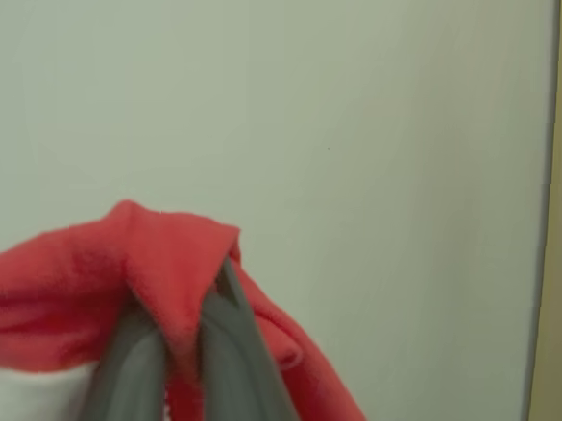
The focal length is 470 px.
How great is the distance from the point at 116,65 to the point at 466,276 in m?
0.82

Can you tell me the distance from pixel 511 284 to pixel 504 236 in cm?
11.5

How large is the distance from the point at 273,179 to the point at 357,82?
24.2cm

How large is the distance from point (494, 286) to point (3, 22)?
1.05 metres

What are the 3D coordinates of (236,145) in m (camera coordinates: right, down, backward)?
(-0.066, -0.099, -0.717)

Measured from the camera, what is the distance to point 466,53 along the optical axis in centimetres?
107.0

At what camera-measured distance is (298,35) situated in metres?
0.76

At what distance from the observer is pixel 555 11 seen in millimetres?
1171

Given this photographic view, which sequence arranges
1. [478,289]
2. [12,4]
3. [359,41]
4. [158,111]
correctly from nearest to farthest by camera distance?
[12,4], [158,111], [359,41], [478,289]

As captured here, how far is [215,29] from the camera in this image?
651 mm

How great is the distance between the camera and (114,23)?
540 mm

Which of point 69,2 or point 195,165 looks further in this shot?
point 195,165

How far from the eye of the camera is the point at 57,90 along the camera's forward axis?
513 millimetres

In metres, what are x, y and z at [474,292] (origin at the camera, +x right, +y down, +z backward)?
(0.383, 0.169, -1.078)

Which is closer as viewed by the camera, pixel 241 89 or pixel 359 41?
pixel 241 89

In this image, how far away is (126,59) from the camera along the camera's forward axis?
0.57 m

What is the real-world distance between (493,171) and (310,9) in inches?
21.96

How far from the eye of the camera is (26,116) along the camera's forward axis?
0.49 m

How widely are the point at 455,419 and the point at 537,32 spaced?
862mm

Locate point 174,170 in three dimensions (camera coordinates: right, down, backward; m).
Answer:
(-0.146, -0.057, -0.648)

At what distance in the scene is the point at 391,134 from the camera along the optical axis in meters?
0.96

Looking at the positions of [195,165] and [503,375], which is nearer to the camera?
[195,165]

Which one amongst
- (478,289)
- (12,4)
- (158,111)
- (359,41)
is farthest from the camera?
(478,289)
